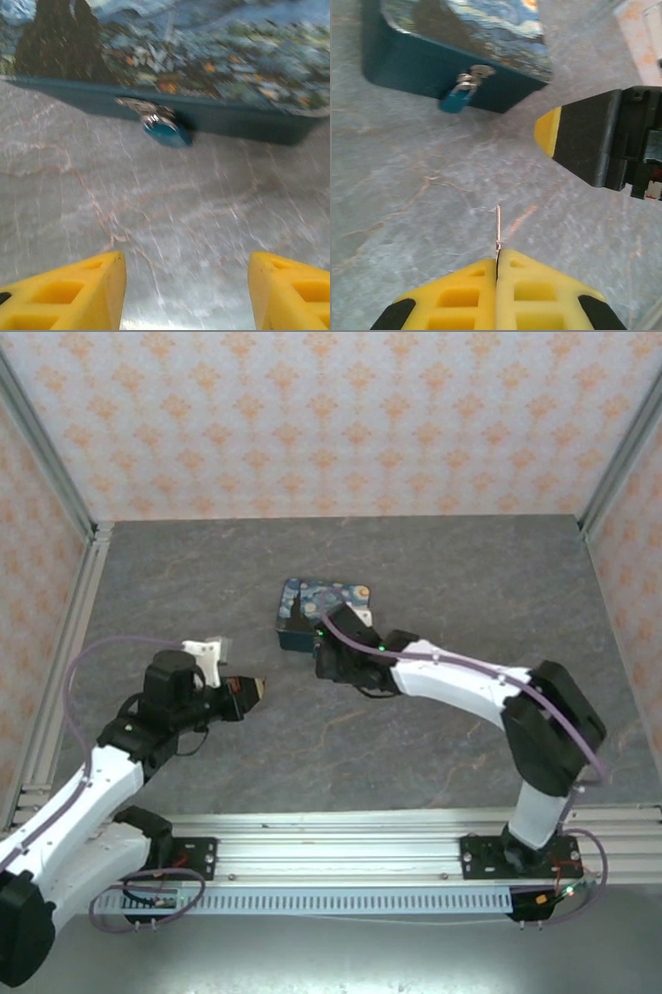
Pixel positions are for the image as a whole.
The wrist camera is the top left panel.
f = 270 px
The rectangular dark-teal box at column 190, row 47 lies roughly 84 mm from the fingertips.
From the hand camera's perspective, the small silvery hasp at column 131, row 103 is offset from the gripper centerline by 41 mm up.
The Euclidean distance from the gripper fingertips to the tiny teal-blue padlock at column 167, row 130 is 87 mm.
Measured along the approach axis, the fingertips are short of the small silvery hasp at column 131, row 103 by 60 mm.
